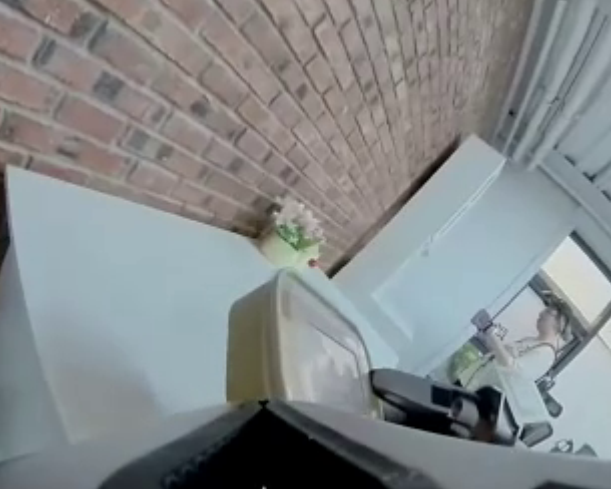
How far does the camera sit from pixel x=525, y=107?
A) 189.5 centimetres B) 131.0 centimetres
A
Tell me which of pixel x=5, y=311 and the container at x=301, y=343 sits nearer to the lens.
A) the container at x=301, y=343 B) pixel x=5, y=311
A
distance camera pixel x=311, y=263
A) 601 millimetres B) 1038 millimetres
B
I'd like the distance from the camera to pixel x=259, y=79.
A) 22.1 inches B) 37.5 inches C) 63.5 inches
A
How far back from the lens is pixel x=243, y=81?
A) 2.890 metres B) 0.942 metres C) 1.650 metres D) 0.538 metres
D
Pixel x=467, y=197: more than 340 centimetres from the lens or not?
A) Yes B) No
B
